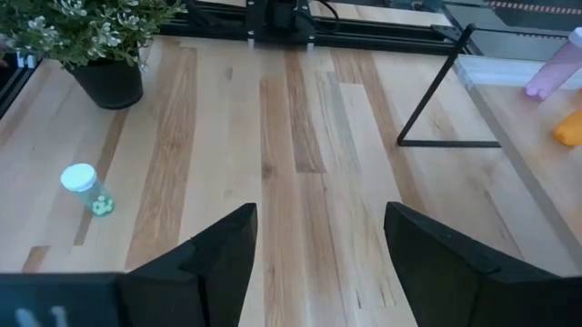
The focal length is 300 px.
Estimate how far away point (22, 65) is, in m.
0.416
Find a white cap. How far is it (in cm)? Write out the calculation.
Pixel: (79, 173)
Opposite edges: (61, 177), (96, 177)
Apparent size = 96 - 61 = 35 px
Physical size ≈ 3.0 cm
Distance = focal length * physical size / apparent size = 300 * 3.0 / 35 = 25.7 cm
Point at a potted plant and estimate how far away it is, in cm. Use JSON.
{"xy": [87, 33], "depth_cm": 27.3}
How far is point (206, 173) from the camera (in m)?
0.356
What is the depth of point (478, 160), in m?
0.432
